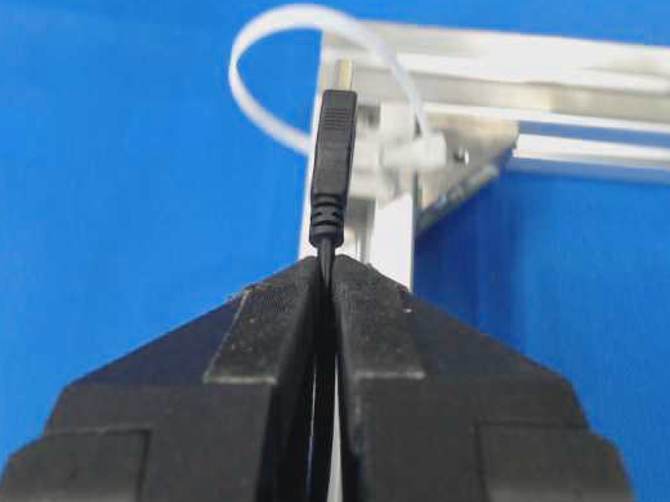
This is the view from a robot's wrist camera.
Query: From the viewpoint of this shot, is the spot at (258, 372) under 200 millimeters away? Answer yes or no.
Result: yes
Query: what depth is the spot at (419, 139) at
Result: 20.9 centimeters
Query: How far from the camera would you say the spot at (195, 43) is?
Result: 26.8 centimeters
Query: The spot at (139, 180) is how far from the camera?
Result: 24.5 centimeters
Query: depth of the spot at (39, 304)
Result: 22.7 centimeters
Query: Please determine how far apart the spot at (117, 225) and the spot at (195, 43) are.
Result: 6.9 centimeters
